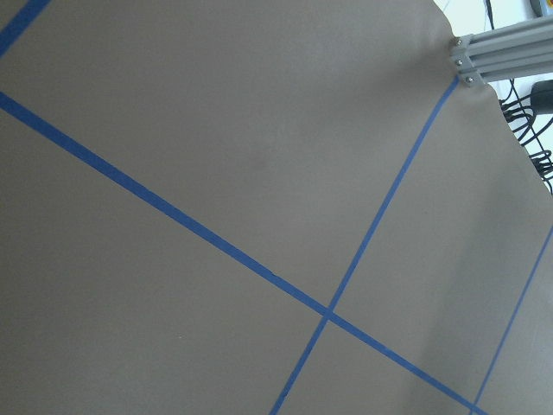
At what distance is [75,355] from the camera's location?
1.082 ft

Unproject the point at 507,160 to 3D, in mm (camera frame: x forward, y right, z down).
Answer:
(636, 367, -77)

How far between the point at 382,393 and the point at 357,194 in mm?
278

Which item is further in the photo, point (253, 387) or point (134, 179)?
point (253, 387)

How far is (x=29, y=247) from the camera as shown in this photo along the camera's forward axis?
0.30m

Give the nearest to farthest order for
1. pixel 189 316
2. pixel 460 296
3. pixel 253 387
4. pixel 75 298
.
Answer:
pixel 75 298
pixel 189 316
pixel 253 387
pixel 460 296

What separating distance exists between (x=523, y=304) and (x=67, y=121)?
2.513ft

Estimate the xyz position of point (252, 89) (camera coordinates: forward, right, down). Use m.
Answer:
(0.388, -0.023, -0.116)

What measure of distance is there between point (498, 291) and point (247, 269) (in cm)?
48.1

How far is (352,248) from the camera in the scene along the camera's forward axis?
481mm

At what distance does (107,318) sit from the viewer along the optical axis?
0.34 metres

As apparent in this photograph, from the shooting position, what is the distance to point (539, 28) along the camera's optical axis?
44.0 cm

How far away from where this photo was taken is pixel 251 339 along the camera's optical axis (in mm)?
419

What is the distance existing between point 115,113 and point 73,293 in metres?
0.15

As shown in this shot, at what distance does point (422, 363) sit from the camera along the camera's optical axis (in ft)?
1.90

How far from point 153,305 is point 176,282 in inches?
1.12

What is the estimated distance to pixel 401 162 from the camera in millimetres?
509

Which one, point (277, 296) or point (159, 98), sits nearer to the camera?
point (159, 98)

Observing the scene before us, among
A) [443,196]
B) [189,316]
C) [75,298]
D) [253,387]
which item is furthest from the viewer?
[443,196]

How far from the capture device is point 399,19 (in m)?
0.48

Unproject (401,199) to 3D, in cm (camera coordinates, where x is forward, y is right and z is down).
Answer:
(51.7, 16.1, -1.3)

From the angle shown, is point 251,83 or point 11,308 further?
point 251,83

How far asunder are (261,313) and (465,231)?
0.35m
